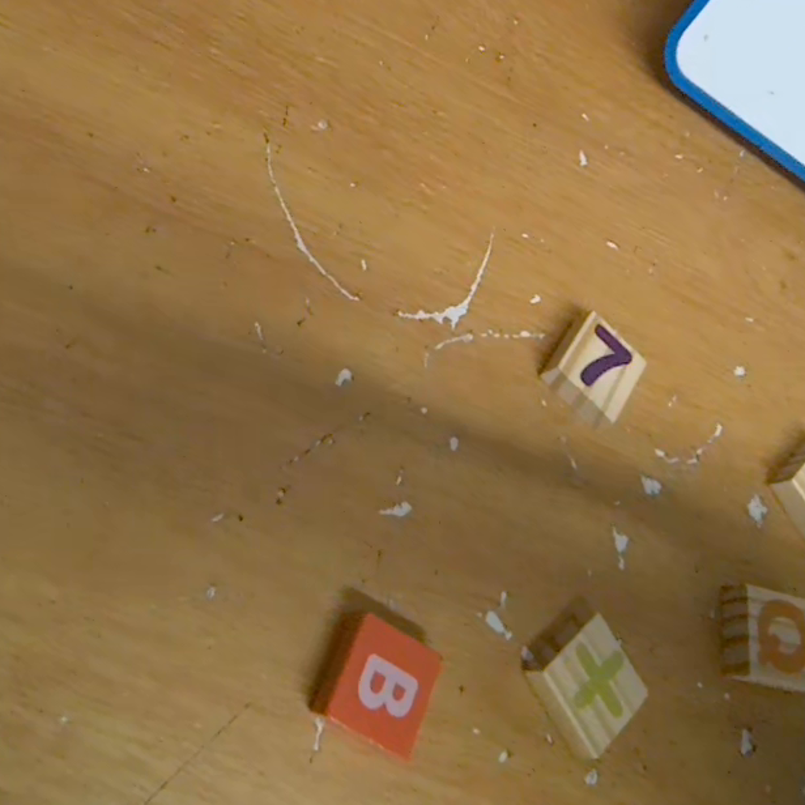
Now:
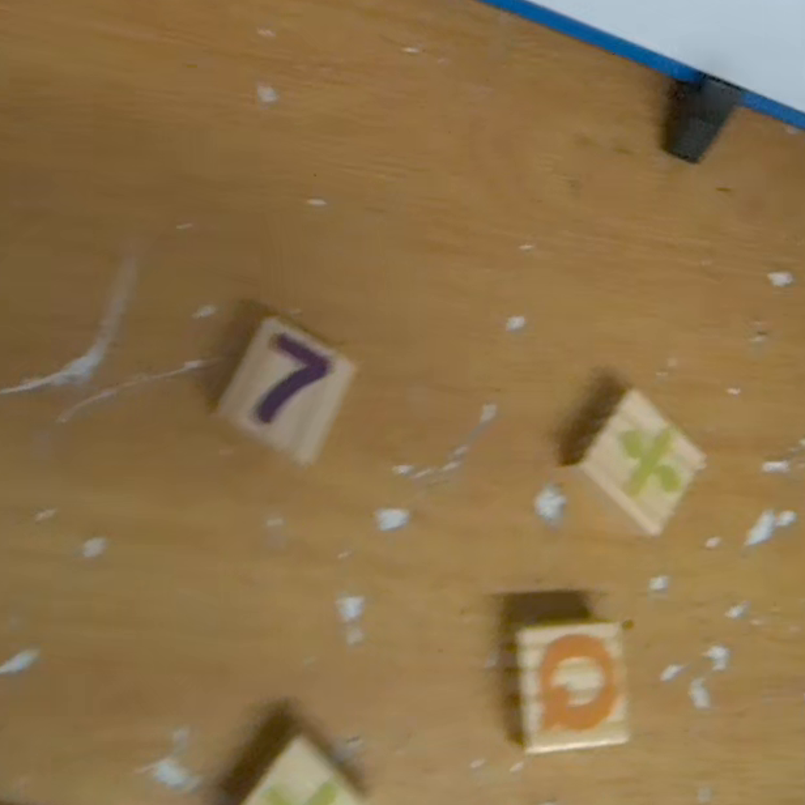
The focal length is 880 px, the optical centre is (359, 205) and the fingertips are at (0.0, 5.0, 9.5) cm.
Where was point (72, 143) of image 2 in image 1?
[456, 155]
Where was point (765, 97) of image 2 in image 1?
out of view
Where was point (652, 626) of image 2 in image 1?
out of view
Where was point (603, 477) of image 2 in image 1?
out of view
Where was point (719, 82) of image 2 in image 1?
out of view
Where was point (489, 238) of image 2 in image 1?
[724, 305]
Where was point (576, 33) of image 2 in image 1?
[799, 175]
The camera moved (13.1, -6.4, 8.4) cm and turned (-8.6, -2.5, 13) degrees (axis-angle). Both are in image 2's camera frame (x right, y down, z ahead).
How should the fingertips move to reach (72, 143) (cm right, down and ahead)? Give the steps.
In image 1: (456, 155)
Lens distortion: small
With the camera's turn undone = (456, 155) rotated by (8.6, 2.5, -13) degrees = (468, -5)
Parallax in x = 468 − 72 = 396 px
Pixels from centre = 468 − 359 = 109 px
Depth = (focal length × move right − pixels from centre × move ahead) ÷ parallax = (880 × 13.1 − 109 × 8.4) ÷ 396 = (11528 − 915.6) ÷ 396 = 10612.4 ÷ 396 = 26.8 cm
Right of the camera = (x − centre x) × depth ÷ focal length = (72 − 359) × 26.8 ÷ 880 = -8.7 cm
Down from the camera = (y − centre y) × depth ÷ focal length = (143 − 205) × 26.8 ÷ 880 = -1.9 cm
Offset = (right, down, depth) − fingertips = (-8.7, -1.9, 26.8) − (0.0, 5.0, 9.5) = (-8.7, -6.9, 17.3) cm
Between the fingers? no
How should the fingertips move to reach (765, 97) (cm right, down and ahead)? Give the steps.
In image 1: out of view, so can't triangulate
Depth ≈ 30.4 cm
Right of the camera ≈ 14.0 cm
Down from the camera ≈ -3.5 cm
Offset = (right, down, depth) − fingertips = (14.0, -3.5, 30.4) − (0.0, 5.0, 9.5) = (14.0, -8.5, 20.9) cm
Between the fingers? no
